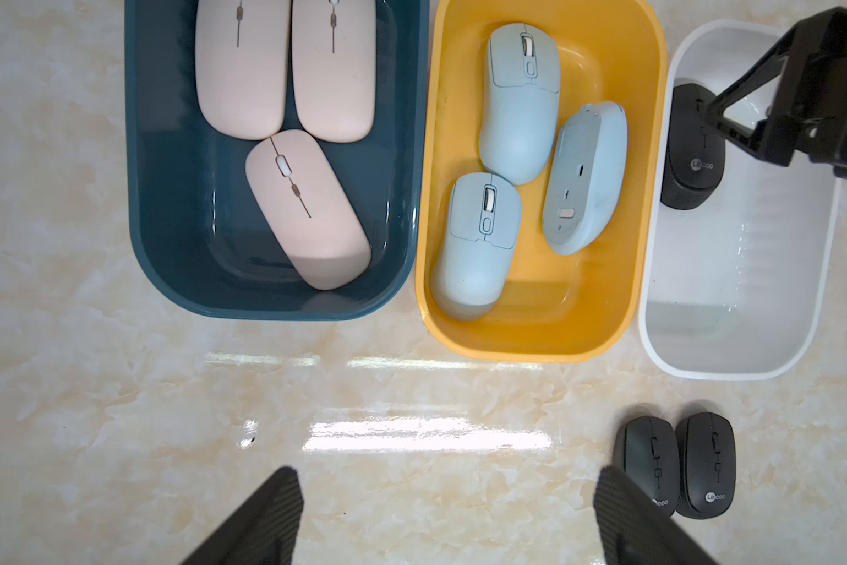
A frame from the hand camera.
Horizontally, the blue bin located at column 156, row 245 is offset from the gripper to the left.
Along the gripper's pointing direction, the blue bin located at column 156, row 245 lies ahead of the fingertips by 0.145 m.
